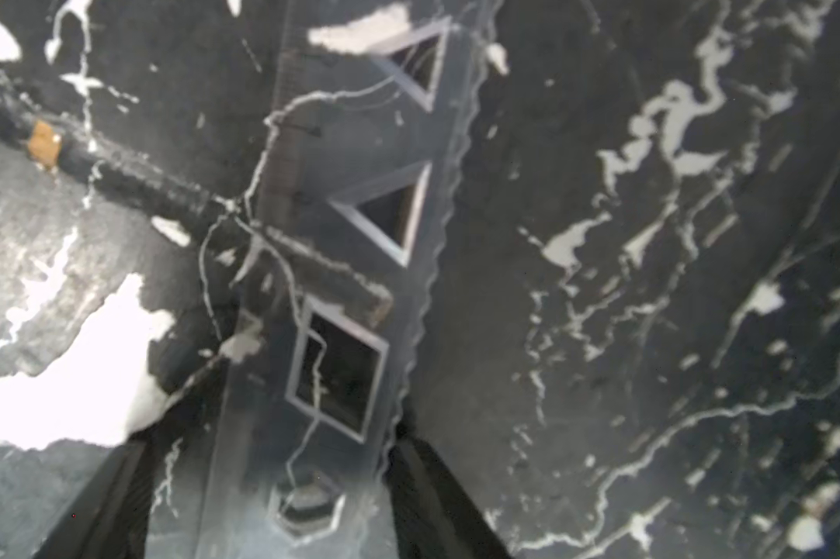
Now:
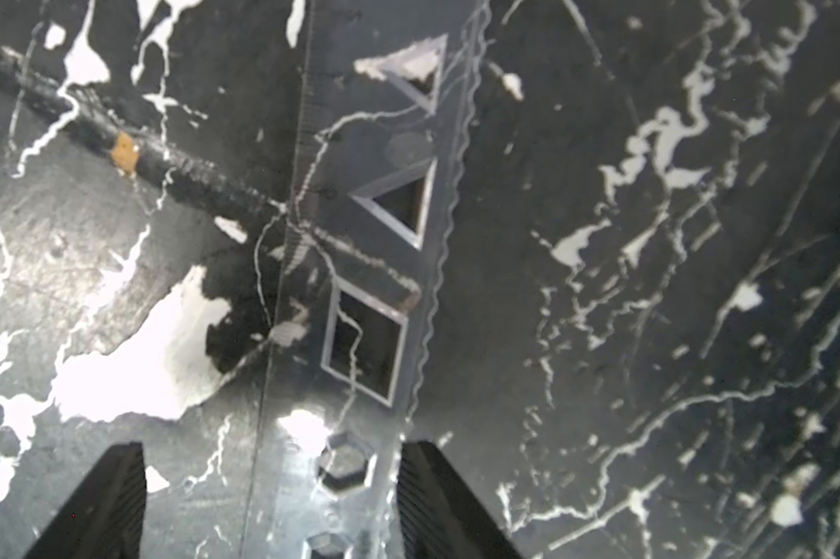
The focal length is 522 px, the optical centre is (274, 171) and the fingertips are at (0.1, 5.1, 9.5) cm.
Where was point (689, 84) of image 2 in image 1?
[703, 53]
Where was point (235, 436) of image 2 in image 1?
[184, 464]
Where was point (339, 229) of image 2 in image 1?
[300, 231]
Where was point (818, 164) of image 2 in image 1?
out of view
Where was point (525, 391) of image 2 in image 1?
[513, 409]
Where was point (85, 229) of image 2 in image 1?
[1, 234]
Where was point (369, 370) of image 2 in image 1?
[335, 387]
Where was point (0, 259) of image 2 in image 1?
out of view
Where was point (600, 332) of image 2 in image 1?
[598, 342]
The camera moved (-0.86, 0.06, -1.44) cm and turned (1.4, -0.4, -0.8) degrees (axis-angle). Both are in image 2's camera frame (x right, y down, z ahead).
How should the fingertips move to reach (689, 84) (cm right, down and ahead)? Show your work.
Same point in image 1: (703, 53)
Lens distortion: small
Without the rotation = (703, 53) rotated by (-1.4, 0.4, 0.8) degrees = (708, 72)
Disparity in x = 708 - 689 = 19 px
Pixels from centre = 708 - 274 = 434 px
Depth = (focal length * move right - pixels from centre * move ahead) / disparity = (522 * (-0.86) - 434 * (-1.44)) / 19 = (-448.92 - (-624.96)) / 19 = 176.04 / 19 = 9.3 cm
Right of the camera = (x - centre x) * depth / focal length = (689 - 274) * 9.3 / 522 = 7.4 cm
Down from the camera = (y - centre y) * depth / focal length = (84 - 171) * 9.3 / 522 = -1.6 cm
From the fingertips = (right, down, depth) - fingertips = (7.4, -1.6, 9.3) - (0.1, 5.1, 9.5) = (7.3, -6.7, -0.2) cm
Is that point where the fingertips would close? no
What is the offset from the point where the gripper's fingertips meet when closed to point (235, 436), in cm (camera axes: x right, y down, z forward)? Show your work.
Same point in image 1: (184, 464)
Lens distortion: small
Without the rotation = (184, 464) rotated by (-1.4, 0.4, 0.8) degrees = (182, 479)
Disparity in x = 182 - 235 = -53 px
Pixels from centre = 182 - 274 = -92 px
Depth = (focal length * move right - pixels from centre * move ahead) / disparity = (522 * (-0.86) - (-92) * (-1.44)) / (-53) = (-448.92 - 132.48) / (-53) = -581.4 / (-53) = 11.0 cm
Right of the camera ≈ -0.8 cm
Down from the camera ≈ 5.2 cm
From the fingertips = (right, down, depth) - fingertips = (-0.8, 5.2, 11.0) - (0.1, 5.1, 9.5) = (-0.9, 0.1, 1.5) cm
Is that point where the fingertips would close? maybe
